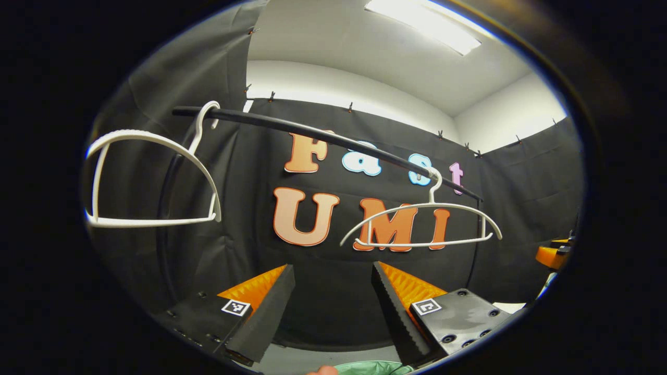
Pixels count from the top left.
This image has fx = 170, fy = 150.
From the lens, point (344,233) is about 74 centimetres away.
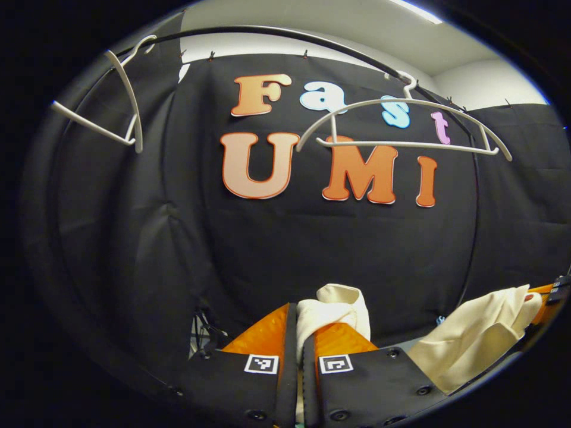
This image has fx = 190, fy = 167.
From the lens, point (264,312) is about 76 centimetres away.
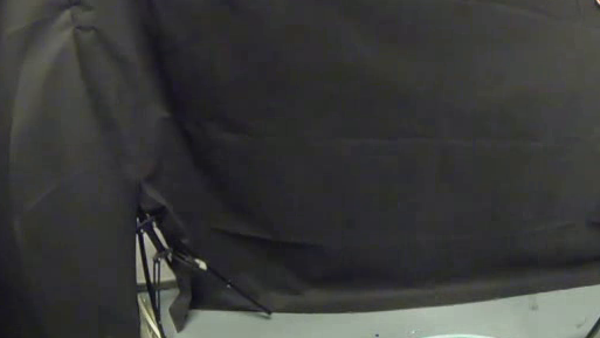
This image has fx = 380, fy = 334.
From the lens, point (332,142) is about 76 centimetres away.
